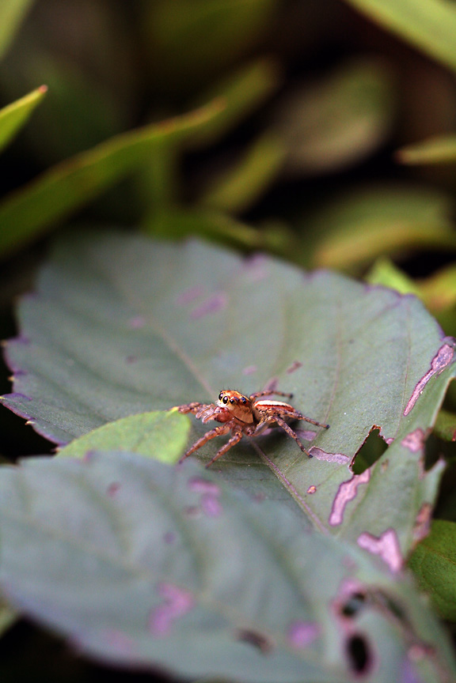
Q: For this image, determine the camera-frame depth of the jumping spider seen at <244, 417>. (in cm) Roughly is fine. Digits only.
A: 8
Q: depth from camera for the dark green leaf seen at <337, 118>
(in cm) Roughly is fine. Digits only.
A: 13
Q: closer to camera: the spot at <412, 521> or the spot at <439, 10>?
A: spot at <412, 521>
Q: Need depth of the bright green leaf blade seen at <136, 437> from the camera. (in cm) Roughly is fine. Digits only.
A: 7
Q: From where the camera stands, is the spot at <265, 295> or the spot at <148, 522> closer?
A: spot at <148, 522>
